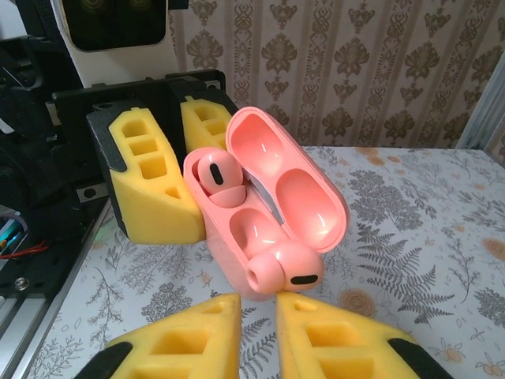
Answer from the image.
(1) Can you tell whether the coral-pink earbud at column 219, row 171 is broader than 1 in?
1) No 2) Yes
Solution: 1
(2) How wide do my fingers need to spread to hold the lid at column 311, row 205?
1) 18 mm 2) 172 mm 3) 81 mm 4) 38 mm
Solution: 1
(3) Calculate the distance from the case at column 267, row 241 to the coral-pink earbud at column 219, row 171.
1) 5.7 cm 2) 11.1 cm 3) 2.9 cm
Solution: 3
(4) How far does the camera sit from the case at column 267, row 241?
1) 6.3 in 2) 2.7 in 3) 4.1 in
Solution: 3
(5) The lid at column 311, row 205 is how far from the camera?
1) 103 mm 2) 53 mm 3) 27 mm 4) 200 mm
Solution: 1
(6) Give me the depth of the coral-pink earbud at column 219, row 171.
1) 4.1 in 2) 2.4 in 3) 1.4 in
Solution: 1
